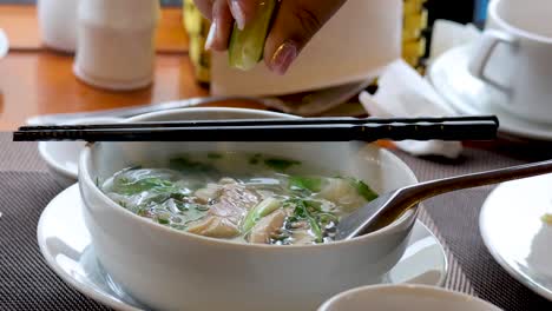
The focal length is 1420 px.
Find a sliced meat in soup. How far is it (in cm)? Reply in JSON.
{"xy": [227, 211], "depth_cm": 68.5}
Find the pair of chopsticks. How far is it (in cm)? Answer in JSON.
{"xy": [268, 130], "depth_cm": 70.9}
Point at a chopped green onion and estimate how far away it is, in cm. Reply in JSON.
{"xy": [260, 212], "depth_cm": 68.4}
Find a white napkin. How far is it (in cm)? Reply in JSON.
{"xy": [411, 105], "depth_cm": 95.8}
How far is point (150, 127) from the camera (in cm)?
70.6
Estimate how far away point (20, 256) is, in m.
0.754
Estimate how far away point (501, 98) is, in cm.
98.9
